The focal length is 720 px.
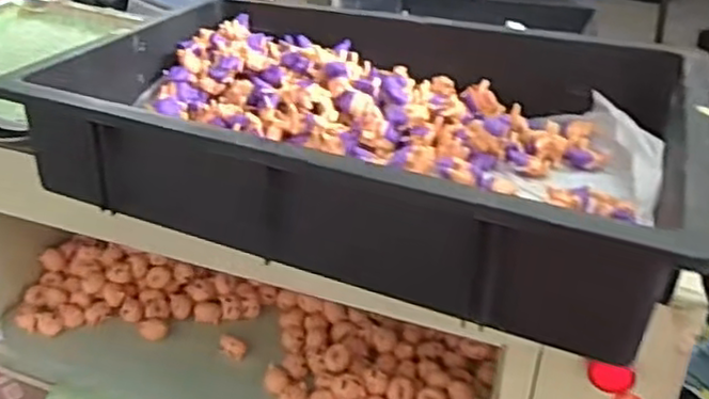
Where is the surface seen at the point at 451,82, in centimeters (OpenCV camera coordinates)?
(8.3, -10.3, 63.6)

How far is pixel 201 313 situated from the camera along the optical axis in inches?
31.53

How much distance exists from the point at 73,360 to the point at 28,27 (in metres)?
0.40

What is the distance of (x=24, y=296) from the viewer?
79.7 centimetres

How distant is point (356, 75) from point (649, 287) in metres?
0.31

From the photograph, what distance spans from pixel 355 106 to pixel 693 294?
0.895ft

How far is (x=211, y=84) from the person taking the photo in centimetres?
62.3

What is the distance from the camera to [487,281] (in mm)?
391

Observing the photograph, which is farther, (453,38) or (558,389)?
(453,38)

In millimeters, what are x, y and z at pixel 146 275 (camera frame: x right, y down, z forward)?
(-239, 88, 809)

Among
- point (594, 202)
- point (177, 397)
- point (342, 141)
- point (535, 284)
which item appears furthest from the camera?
point (177, 397)

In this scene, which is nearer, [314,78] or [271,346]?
[314,78]

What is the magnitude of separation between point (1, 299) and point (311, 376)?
1.178 feet

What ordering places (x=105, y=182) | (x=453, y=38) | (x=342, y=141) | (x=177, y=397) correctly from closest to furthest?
(x=105, y=182) → (x=342, y=141) → (x=453, y=38) → (x=177, y=397)

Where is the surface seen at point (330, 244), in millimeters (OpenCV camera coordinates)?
(-15, 26, 429)

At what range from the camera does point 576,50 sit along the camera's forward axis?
0.60 m

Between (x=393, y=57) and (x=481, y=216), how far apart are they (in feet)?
1.03

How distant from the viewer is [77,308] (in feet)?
2.57

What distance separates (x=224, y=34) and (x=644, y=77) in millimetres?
354

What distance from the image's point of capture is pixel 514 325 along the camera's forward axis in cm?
40.6

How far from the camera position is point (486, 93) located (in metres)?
0.63

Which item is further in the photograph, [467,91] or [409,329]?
[409,329]

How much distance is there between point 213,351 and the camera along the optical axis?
2.497ft
